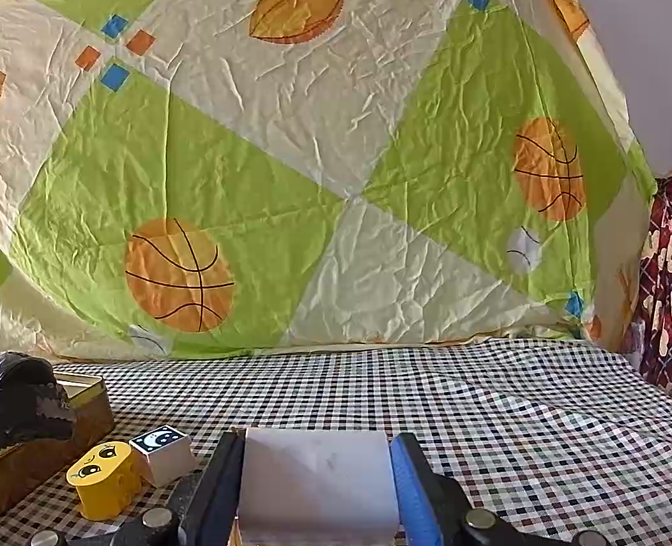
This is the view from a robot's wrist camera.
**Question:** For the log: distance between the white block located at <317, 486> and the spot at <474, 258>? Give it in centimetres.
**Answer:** Around 47.0 centimeters.

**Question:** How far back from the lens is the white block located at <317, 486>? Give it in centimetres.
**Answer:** Around 9.8 centimeters.

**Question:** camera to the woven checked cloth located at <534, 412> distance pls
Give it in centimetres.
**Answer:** Around 32.1 centimeters.

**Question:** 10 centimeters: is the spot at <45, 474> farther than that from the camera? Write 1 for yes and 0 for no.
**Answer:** 1

